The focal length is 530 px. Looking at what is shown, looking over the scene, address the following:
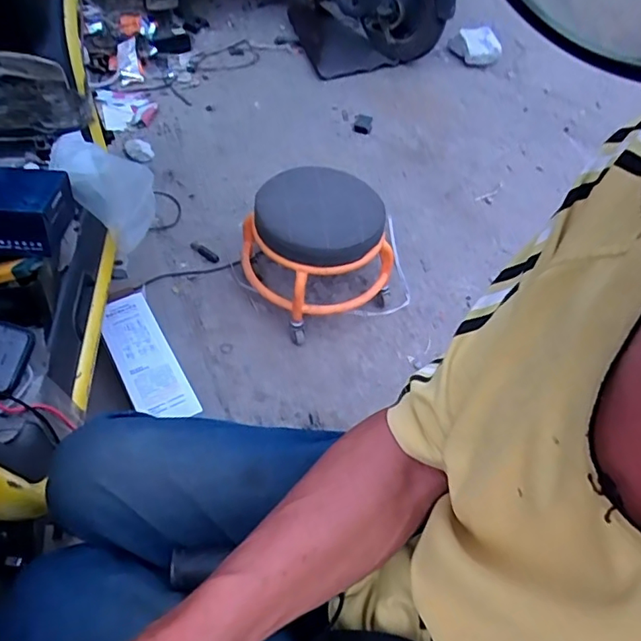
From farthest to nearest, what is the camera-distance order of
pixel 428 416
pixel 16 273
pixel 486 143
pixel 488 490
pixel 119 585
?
pixel 486 143
pixel 16 273
pixel 119 585
pixel 428 416
pixel 488 490

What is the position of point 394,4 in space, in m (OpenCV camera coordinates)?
(0.252, -1.079, 1.801)

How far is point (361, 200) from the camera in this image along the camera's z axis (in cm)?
107.1

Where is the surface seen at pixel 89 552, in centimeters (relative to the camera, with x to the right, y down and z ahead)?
(-21.0, 21.1, 47.9)

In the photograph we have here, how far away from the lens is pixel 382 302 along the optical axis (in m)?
1.206

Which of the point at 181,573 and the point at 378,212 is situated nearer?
the point at 181,573

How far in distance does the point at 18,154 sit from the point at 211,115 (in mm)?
889

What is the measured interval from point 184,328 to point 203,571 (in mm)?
662

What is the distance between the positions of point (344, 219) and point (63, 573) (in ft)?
2.468

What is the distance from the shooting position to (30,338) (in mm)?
600

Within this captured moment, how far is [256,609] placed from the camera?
12.36 inches

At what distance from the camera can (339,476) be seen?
37.4 cm

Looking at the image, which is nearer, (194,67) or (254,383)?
(254,383)

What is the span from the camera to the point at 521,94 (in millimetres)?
1831

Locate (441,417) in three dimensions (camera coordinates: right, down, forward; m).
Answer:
(0.083, 0.066, 0.360)

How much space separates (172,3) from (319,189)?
4.026 feet

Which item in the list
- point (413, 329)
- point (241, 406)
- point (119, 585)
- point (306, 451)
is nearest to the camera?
point (119, 585)

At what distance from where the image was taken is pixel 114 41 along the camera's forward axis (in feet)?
5.087

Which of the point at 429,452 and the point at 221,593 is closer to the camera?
the point at 221,593

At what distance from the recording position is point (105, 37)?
1.538 metres

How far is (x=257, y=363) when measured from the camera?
41.93 inches

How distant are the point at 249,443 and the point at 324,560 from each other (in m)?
0.183

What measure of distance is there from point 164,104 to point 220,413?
994 millimetres
